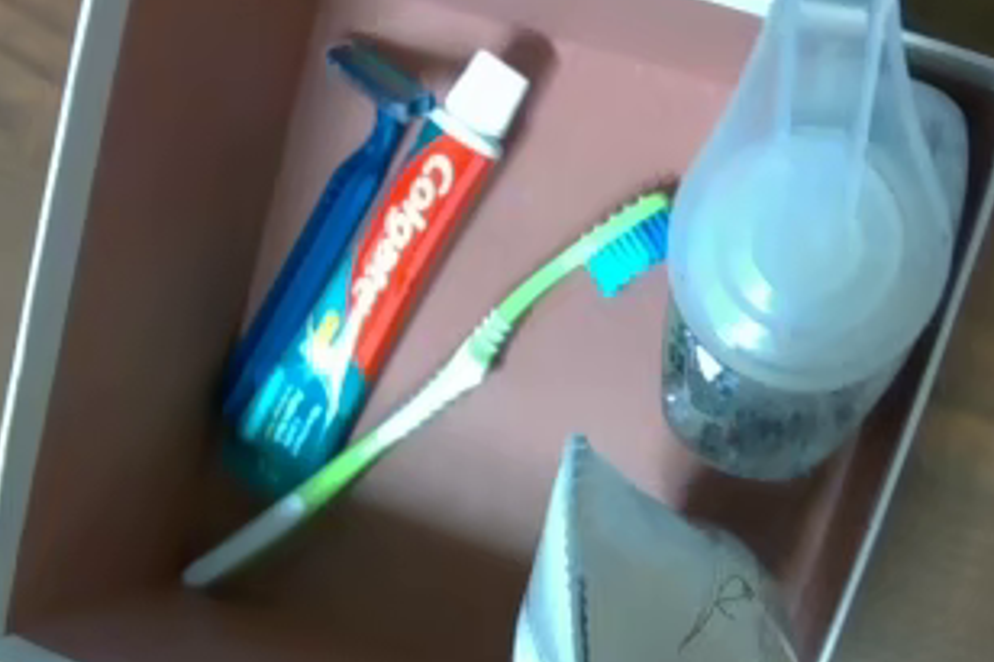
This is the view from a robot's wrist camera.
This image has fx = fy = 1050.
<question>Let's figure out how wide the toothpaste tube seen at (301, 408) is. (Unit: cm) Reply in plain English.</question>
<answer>Edge to edge, the toothpaste tube seen at (301, 408) spans 2.3 centimeters.</answer>
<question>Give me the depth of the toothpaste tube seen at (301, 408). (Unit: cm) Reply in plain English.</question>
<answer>The depth of the toothpaste tube seen at (301, 408) is 30.8 centimeters.</answer>
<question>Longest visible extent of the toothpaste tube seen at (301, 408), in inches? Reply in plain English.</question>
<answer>The estimated length of the toothpaste tube seen at (301, 408) is 5.5 inches.</answer>
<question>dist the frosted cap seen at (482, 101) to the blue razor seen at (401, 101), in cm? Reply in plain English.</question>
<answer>The distance of the frosted cap seen at (482, 101) from the blue razor seen at (401, 101) is about 2.1 centimeters.</answer>
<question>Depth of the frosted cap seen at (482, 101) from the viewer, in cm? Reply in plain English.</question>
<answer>The frosted cap seen at (482, 101) has a depth from the camera of 28.0 centimeters.</answer>
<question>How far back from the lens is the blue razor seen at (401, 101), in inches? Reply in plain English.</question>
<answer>Seen from the camera, the blue razor seen at (401, 101) lies at a depth of 11.0 inches.</answer>
